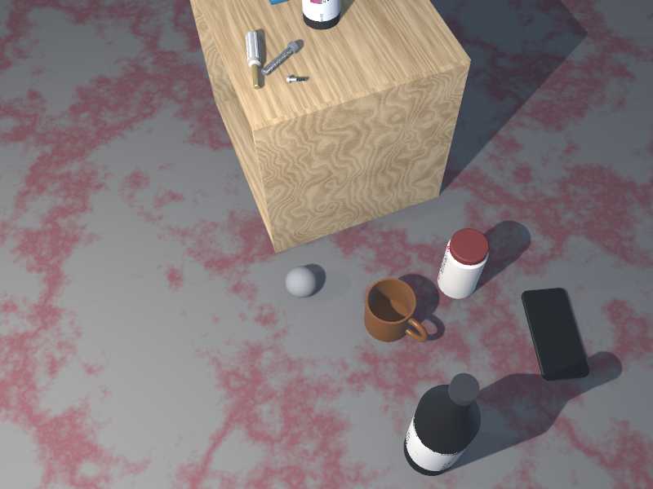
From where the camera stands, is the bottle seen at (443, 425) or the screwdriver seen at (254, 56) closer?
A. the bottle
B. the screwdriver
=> A
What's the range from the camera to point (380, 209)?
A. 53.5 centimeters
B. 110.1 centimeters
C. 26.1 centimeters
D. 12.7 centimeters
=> B
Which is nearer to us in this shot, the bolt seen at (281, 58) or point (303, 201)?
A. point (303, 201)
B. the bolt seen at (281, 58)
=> B
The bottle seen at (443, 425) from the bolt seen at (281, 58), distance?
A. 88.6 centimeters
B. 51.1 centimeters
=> B
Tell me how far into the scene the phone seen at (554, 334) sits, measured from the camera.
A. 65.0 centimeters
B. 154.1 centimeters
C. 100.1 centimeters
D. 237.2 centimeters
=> C
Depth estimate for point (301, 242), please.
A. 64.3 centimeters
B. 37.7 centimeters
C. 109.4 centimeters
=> C
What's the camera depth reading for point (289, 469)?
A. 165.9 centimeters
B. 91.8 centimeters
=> B
